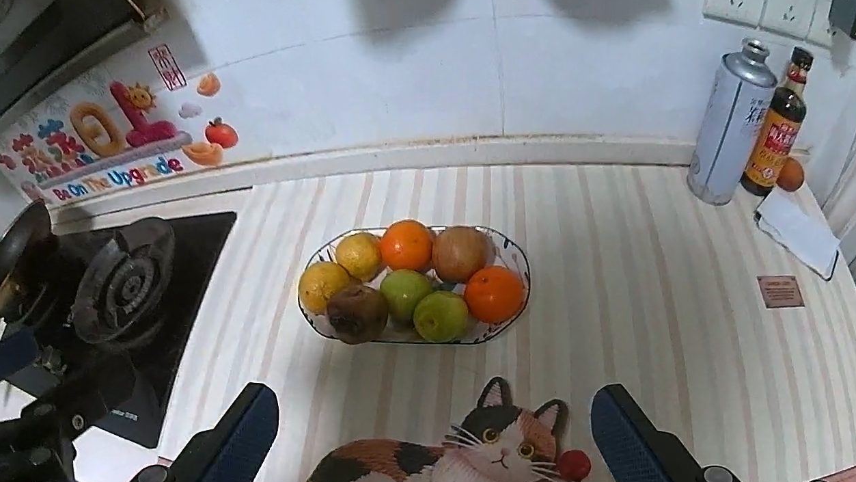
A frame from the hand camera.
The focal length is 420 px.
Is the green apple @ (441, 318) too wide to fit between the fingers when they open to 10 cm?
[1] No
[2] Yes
[1] No
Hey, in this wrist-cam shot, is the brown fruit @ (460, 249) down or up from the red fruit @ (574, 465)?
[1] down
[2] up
[2] up
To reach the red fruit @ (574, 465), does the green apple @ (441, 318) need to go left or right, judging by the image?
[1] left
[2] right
[2] right
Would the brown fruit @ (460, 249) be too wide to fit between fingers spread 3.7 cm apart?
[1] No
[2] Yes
[2] Yes
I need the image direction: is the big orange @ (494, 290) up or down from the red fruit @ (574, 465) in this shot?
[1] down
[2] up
[2] up
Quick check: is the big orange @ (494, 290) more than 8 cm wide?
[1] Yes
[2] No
[2] No
